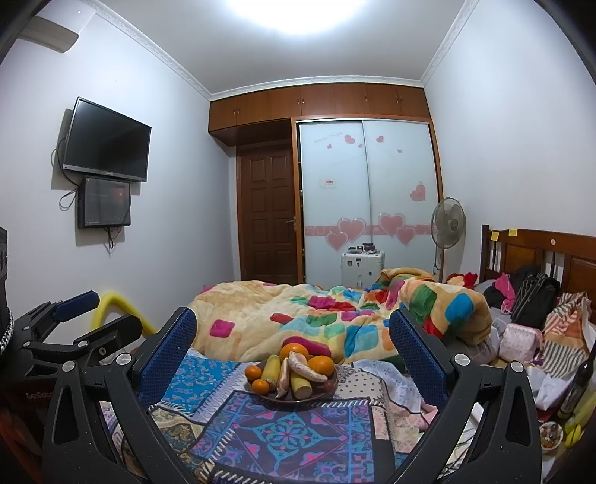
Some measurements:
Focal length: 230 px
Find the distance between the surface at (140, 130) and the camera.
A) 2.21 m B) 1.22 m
B)
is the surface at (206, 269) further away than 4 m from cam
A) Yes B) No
B)
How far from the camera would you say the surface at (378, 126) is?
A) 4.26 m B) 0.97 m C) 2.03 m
C)
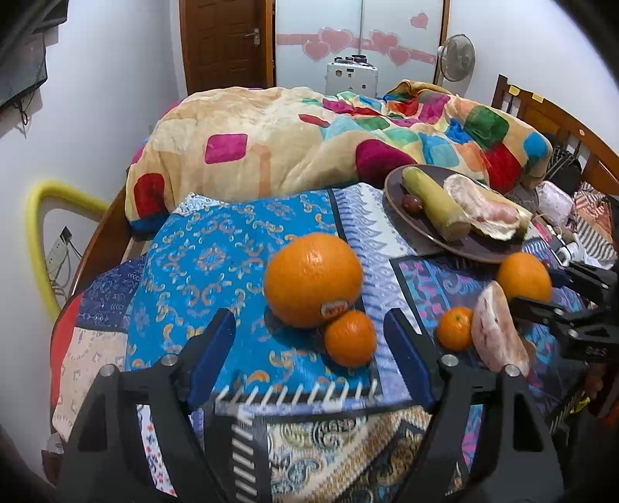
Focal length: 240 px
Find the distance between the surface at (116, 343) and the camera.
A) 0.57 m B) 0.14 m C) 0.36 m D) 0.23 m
D)
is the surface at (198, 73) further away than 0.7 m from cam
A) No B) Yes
B)
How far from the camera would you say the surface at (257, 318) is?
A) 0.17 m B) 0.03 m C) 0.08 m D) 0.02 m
A)
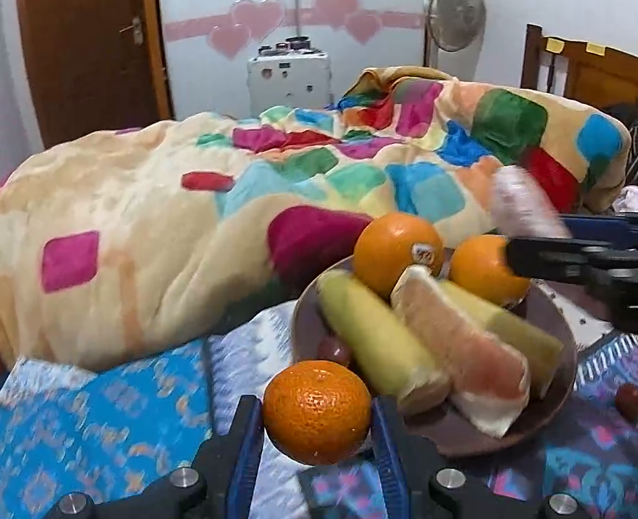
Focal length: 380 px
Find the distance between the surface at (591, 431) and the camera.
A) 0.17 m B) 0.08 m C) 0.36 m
A)
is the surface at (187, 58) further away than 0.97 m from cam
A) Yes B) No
A)
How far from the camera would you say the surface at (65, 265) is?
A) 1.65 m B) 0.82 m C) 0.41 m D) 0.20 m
C)
